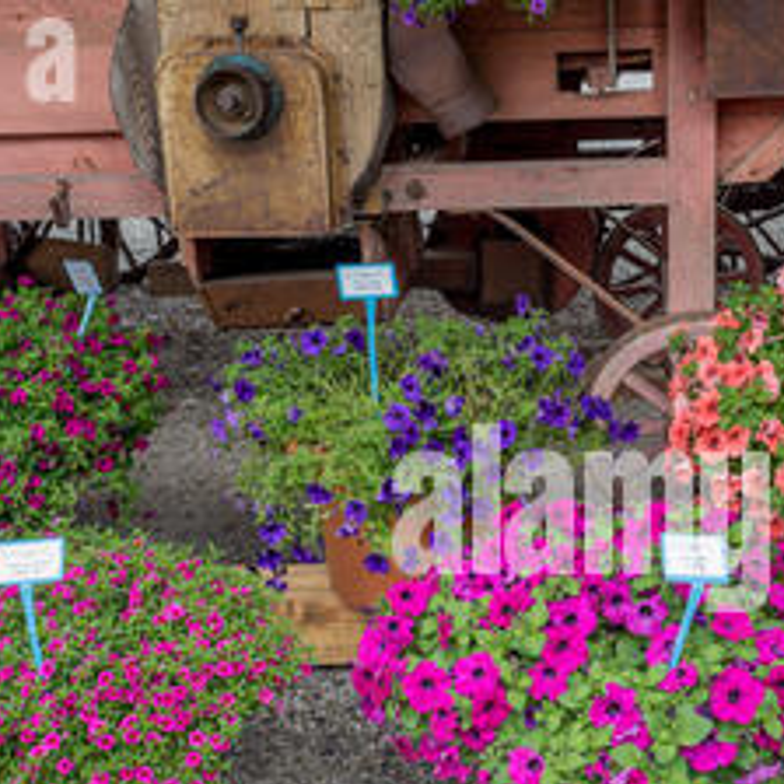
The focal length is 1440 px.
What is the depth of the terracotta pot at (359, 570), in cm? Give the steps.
Edge pixels: (320, 527), (383, 597)
Real span: about 24.3 cm
Span in the image = sqrt((383 - 320)^2 + (597 - 527)^2) = 94 px
Distance = focal length * real span / span in the image = 1440 * 24.3 / 94 = 372.3 cm
